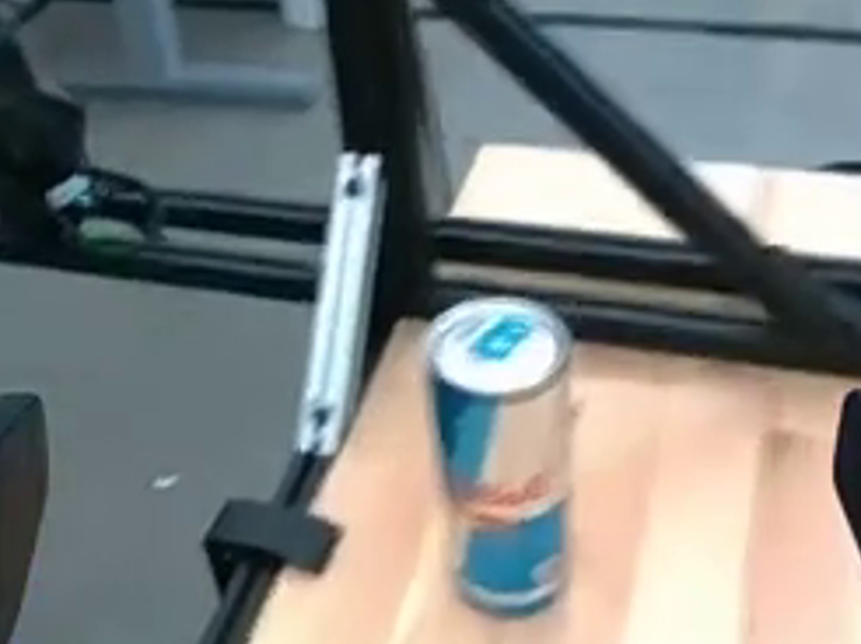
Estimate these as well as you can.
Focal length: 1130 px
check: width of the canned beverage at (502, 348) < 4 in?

yes

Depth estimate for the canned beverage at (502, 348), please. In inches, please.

around 16.6 in

